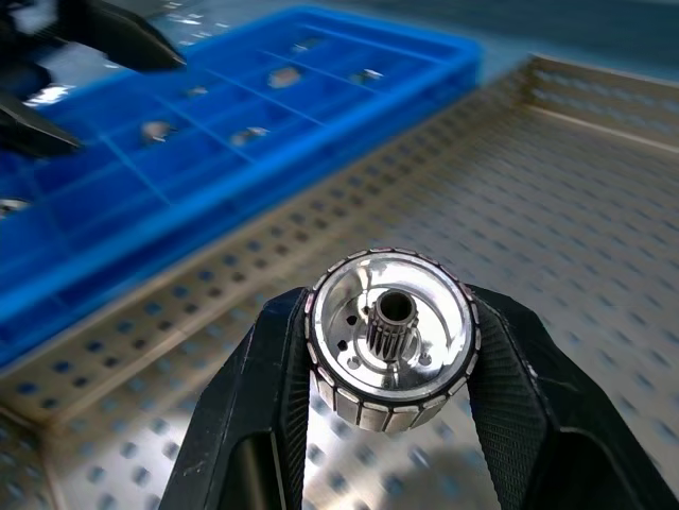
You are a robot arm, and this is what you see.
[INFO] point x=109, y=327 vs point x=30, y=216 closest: point x=109, y=327
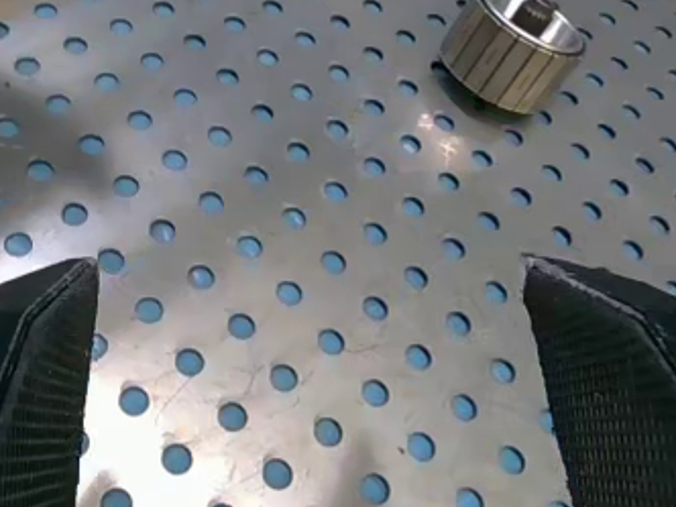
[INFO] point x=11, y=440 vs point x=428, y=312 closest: point x=11, y=440
